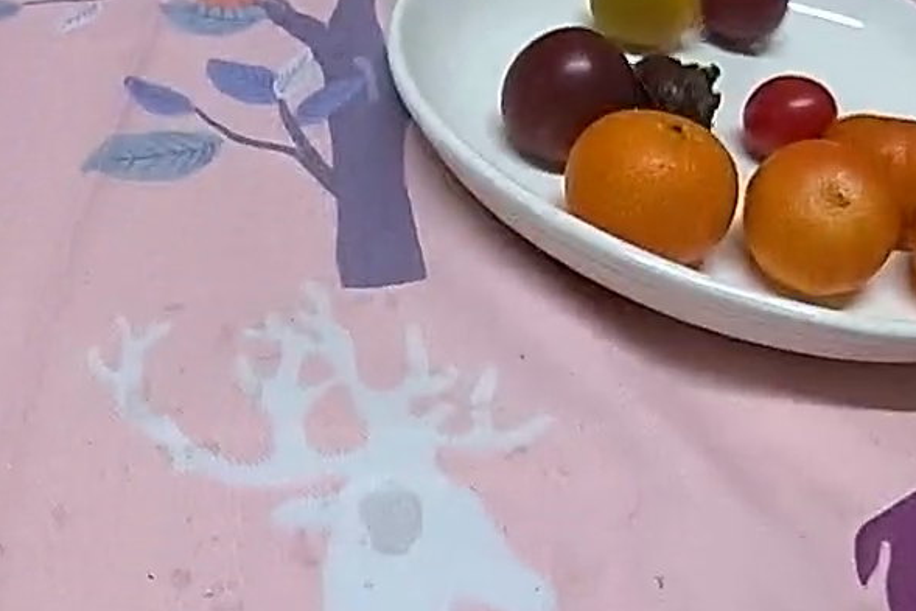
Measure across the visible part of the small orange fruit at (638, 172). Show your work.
Physical size ~ 4.5 cm
Edges: (571, 146), (734, 211)
Size in pixels = sqrt((734 - 571)**2 + (211 - 146)**2) = 175 px
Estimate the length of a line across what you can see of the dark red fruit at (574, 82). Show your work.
Physical size ~ 4.2 cm
Edges: (507, 134), (619, 48)
Size in pixels = sqrt((619 - 507)**2 + (134 - 48)**2) = 141 px
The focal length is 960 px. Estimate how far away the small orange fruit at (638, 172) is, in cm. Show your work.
Distance from the camera = focal length * physical size / size in pixels = 960 * 4.5 / 175 = 24.7 cm
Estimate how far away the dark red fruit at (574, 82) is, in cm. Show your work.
Distance from the camera = focal length * physical size / size in pixels = 960 * 4.2 / 141 = 28.6 cm
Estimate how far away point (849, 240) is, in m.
0.244
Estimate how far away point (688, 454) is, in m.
0.221
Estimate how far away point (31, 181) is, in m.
0.247
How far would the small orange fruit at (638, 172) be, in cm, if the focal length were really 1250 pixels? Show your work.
Distance from the camera = focal length * physical size / size in pixels = 1250 * 4.5 / 175 = 32.1 cm
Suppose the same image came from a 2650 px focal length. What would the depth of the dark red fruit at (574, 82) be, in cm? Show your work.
Distance from the camera = focal length * physical size / size in pixels = 2650 * 4.2 / 141 = 78.9 cm
